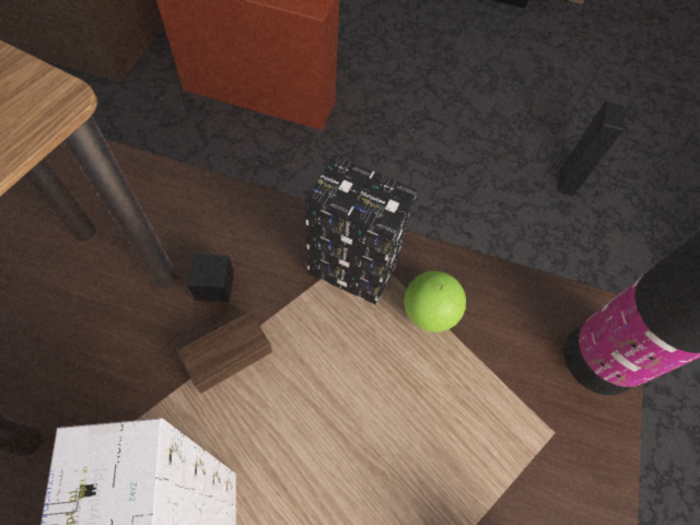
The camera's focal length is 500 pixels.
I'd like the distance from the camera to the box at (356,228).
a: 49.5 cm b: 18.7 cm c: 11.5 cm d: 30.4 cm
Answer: a
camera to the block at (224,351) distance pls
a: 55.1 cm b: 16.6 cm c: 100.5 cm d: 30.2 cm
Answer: a
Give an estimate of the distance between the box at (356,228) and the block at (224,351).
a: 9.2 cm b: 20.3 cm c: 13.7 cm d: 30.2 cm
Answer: b
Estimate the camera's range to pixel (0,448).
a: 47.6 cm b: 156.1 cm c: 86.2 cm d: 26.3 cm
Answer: a
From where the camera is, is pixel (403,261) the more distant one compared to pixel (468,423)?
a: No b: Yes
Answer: b
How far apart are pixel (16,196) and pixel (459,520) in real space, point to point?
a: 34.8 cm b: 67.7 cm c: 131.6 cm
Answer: b
